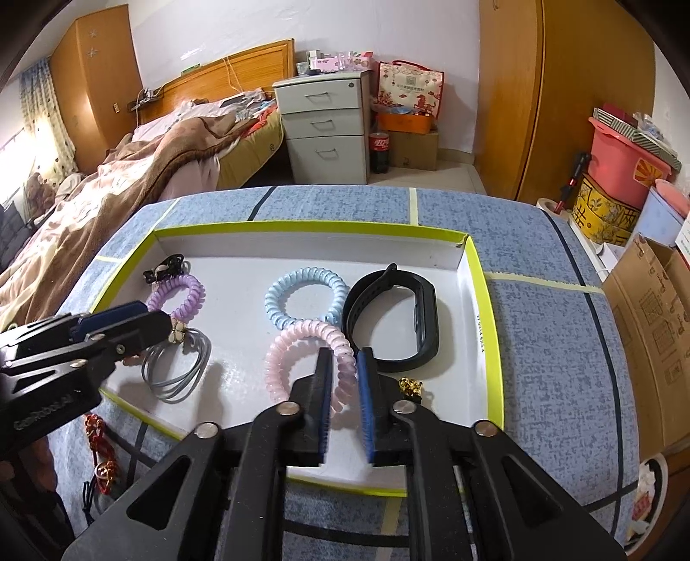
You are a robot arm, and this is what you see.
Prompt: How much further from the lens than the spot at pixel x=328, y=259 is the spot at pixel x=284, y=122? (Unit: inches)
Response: 33 inches

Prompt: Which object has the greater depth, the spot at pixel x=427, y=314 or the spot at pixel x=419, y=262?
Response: the spot at pixel x=419, y=262

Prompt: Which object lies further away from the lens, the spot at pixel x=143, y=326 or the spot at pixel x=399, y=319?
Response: the spot at pixel x=399, y=319

